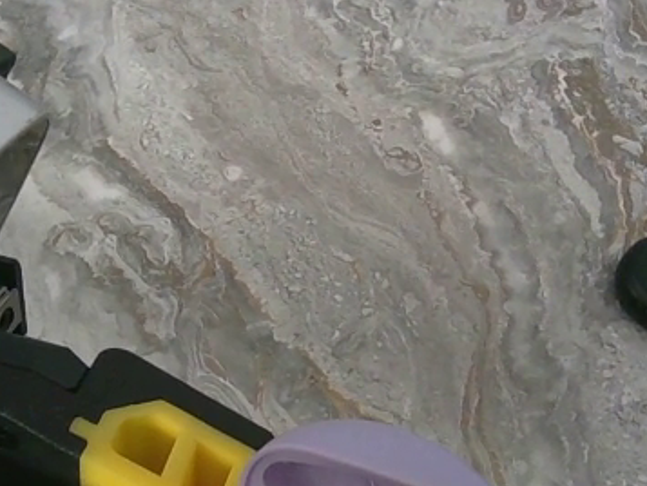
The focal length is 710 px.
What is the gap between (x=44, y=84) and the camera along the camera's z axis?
0.453m

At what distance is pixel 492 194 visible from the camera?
1.216 feet

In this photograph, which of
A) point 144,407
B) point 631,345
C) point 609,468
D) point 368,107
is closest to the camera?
point 144,407

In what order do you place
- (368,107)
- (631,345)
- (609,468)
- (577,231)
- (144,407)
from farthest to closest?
(368,107) → (577,231) → (631,345) → (609,468) → (144,407)

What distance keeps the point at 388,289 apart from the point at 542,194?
0.307 feet

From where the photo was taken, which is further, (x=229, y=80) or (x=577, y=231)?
(x=229, y=80)

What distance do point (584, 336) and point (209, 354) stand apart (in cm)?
17.6

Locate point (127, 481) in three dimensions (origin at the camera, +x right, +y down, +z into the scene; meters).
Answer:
(-0.031, 0.038, 0.110)

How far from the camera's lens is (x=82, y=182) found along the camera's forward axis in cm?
40.8

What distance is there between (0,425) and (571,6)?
1.353ft

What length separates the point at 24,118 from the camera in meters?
0.072

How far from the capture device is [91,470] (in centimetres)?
11.0

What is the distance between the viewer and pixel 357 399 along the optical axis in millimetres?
324

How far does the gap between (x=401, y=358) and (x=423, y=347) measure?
1.1 cm

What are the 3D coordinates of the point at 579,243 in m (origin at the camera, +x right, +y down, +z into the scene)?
(0.124, 0.001, 0.351)

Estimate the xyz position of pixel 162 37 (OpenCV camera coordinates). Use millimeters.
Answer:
(-106, -134, 461)

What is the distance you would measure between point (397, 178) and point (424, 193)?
0.017 metres

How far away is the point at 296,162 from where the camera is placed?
15.60 inches

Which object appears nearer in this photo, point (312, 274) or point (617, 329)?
point (617, 329)

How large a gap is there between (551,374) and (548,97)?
160 mm

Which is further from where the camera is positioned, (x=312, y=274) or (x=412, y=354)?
(x=312, y=274)

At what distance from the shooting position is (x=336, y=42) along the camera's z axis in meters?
0.438

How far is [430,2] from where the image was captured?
1.462 feet
